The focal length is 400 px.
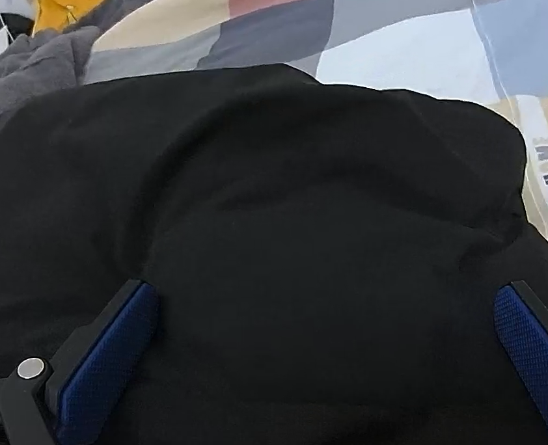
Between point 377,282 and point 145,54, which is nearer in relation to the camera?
point 377,282

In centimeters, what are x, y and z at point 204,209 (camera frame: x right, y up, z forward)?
(-2.5, 0.4, 14.4)

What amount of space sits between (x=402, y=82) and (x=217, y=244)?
298 millimetres

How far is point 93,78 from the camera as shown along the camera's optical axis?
591 millimetres

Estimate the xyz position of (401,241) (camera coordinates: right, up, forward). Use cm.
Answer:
(4.1, -0.7, 12.7)

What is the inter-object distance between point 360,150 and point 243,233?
0.175 feet

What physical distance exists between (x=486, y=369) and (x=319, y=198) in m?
0.08

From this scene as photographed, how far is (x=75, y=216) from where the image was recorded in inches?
5.97

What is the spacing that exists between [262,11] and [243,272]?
21.26 inches

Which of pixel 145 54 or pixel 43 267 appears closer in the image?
pixel 43 267

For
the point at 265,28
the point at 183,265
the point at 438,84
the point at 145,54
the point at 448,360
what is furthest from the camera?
the point at 145,54

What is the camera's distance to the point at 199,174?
0.15m

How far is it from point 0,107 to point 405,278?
61.8 centimetres

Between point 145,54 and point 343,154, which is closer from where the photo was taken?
point 343,154

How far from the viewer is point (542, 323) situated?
8.1 cm

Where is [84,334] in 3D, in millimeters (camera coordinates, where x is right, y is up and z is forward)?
(-50, -30, 94)

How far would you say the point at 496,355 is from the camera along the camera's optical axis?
10.0 cm

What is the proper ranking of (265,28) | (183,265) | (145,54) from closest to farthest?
(183,265), (265,28), (145,54)

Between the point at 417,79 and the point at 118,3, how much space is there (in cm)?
73.6

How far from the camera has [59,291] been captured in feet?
0.45

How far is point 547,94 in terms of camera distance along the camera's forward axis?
28.9 cm

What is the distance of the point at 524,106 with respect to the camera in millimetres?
292

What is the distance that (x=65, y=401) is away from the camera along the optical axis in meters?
0.07
